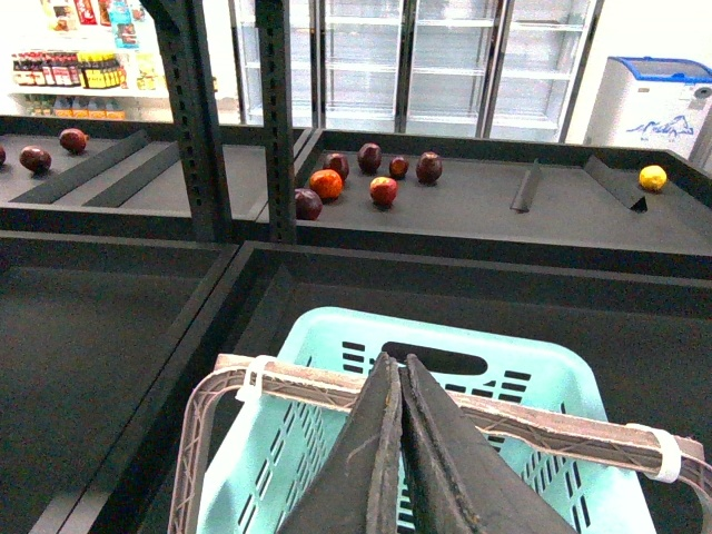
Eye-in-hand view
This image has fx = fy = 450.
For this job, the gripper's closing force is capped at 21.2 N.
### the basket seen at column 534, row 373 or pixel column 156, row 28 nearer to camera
the basket seen at column 534, row 373

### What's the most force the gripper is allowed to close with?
21.2 N

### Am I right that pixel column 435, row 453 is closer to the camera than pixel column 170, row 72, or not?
yes

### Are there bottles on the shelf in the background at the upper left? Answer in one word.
Yes

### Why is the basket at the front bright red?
The basket is actually a pale mint green, not red.

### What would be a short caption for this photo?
Shopping basket before a sparse produce display

